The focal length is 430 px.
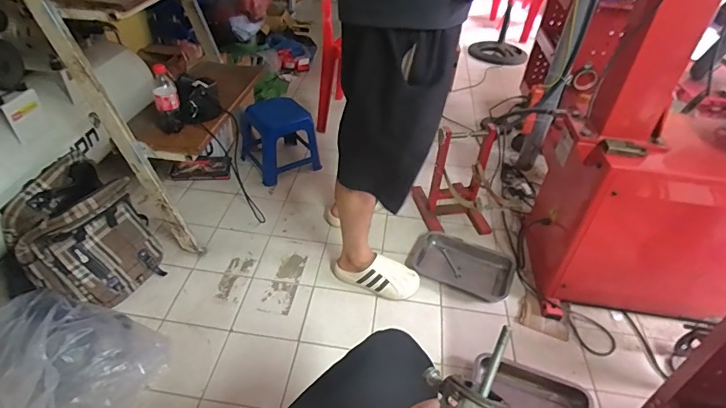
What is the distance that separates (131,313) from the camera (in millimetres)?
1160

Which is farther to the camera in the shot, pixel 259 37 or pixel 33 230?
pixel 259 37

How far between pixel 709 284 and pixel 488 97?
1.447 metres

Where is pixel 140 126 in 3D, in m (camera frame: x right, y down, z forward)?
(-0.619, -0.216, 1.188)

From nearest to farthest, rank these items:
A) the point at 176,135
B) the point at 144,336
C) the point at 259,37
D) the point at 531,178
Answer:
the point at 144,336, the point at 176,135, the point at 531,178, the point at 259,37

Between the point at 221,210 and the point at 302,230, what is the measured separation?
1.094 ft

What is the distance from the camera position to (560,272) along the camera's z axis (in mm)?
1285

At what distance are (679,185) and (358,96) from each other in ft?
2.720

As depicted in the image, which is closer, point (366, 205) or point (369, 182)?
point (369, 182)

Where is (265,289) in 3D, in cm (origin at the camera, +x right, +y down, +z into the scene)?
(-29.4, 25.7, 130.1)

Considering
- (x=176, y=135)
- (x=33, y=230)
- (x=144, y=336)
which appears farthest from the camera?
(x=176, y=135)

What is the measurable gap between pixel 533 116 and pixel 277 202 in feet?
3.516

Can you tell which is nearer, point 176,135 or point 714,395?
point 714,395

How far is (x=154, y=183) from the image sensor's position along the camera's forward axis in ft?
3.941

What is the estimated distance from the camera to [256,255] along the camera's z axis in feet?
4.608

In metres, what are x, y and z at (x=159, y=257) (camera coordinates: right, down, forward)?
(-0.601, 0.157, 1.269)

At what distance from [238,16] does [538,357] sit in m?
2.081

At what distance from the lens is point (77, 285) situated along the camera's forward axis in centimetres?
107.7

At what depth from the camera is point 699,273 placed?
130.1cm

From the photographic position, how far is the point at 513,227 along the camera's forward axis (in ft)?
5.253

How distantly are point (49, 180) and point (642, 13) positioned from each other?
1.404 m

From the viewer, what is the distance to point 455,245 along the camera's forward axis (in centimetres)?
150.6

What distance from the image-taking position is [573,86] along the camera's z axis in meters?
1.689
